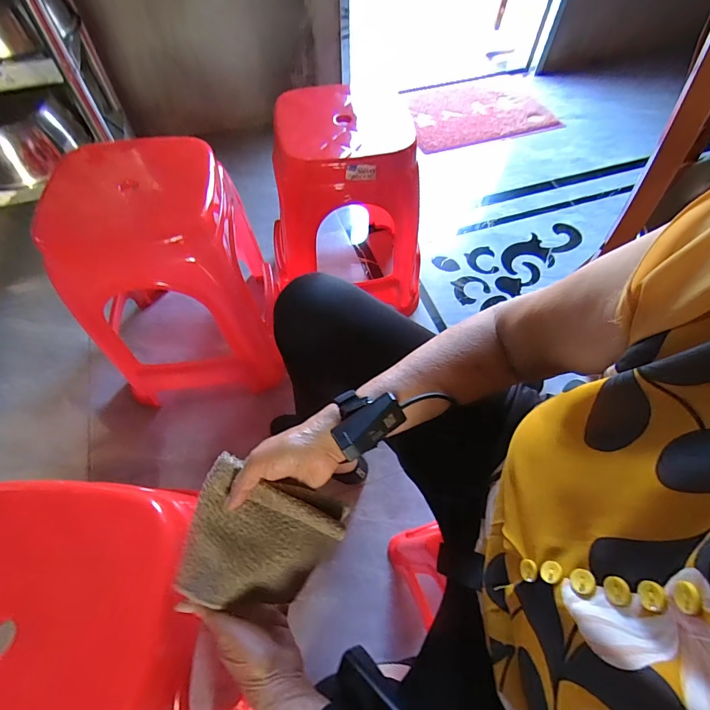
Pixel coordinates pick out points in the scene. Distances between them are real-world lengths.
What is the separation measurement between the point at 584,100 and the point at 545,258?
889mm

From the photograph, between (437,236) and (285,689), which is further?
(437,236)

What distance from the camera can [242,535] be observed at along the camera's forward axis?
39.7 centimetres

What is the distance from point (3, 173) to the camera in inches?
43.85

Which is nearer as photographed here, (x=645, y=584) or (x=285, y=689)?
(x=645, y=584)

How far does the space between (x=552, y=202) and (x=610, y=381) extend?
1.332 meters

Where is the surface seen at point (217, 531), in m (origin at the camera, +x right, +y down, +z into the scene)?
(-0.141, 0.180, 0.396)

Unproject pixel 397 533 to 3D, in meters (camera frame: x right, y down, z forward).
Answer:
(0.089, 0.374, 0.815)

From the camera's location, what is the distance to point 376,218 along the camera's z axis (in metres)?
1.252

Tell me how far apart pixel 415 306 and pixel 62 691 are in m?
0.984

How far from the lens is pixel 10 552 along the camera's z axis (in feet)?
1.308

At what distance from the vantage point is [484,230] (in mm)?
1266

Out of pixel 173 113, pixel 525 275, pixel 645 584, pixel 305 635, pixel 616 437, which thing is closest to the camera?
pixel 645 584

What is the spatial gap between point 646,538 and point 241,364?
82.9 centimetres

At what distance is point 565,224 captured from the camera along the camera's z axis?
126.5 centimetres

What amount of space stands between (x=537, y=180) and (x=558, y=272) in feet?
1.446

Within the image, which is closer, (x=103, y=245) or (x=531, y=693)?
(x=531, y=693)

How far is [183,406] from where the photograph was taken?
3.059ft

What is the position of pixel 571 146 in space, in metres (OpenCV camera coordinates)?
(0.828, -0.798, 1.486)

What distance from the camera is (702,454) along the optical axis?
0.183 m

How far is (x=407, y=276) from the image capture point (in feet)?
3.363

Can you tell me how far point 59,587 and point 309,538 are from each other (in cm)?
25.4

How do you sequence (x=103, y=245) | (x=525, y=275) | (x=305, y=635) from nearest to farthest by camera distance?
(x=103, y=245) < (x=305, y=635) < (x=525, y=275)
